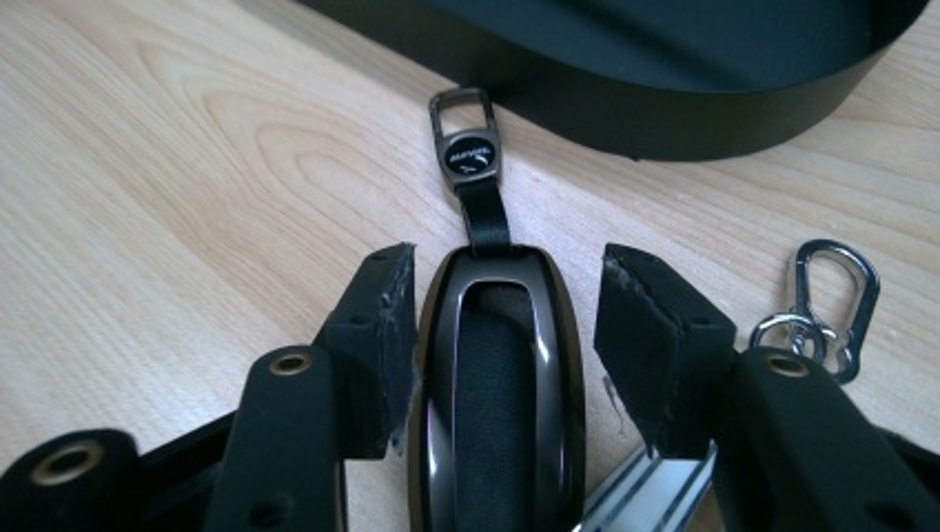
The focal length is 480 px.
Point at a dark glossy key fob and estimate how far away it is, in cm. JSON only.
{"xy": [497, 415], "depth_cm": 9.0}
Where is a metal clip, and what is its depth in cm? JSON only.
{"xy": [834, 342], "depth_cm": 12.6}
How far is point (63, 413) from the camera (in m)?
0.131
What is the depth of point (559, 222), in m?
0.147
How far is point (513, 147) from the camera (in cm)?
16.0
